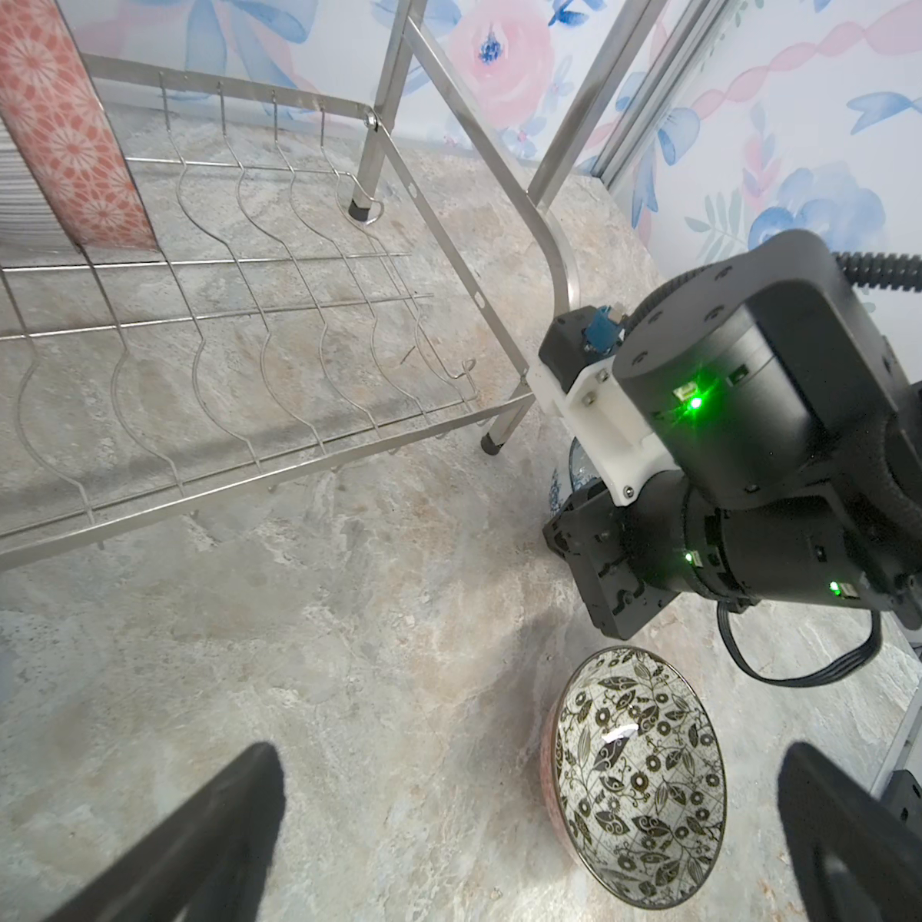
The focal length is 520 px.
Input: If a marble started at the black-white leaf bowl near x=633, y=757 and rolled straight toward the right edge of the photo, would it cross the photo's centre line?
Output: no
Input: If you stood in front of the camera looking at it, would the black-white leaf bowl near x=633, y=757 be on your right?
Output: no
Input: After spinning the image a full circle, would the pink patterned bowl near x=13, y=33 lie left or right of centre?
Output: left
